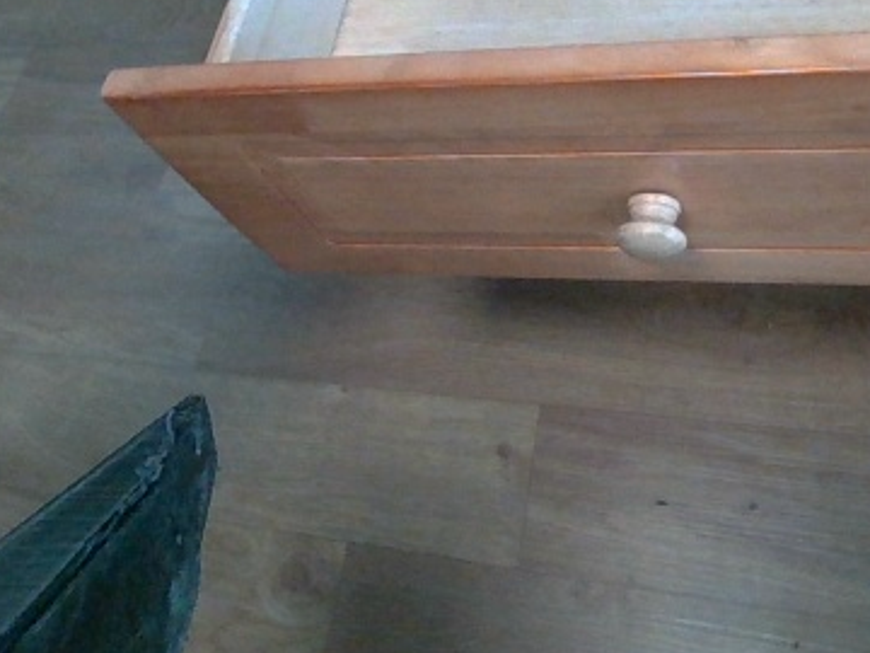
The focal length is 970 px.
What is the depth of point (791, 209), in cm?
33.3
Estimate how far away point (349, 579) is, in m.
0.644
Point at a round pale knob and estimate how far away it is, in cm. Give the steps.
Pixel: (651, 235)
Opposite edges: (652, 194), (652, 259)
Size in the image = 259 - 194 = 65 px
True size ~ 2.2 cm
Depth = focal length * true size / size in the image = 970 * 2.2 / 65 = 32.8 cm
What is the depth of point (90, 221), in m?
0.871
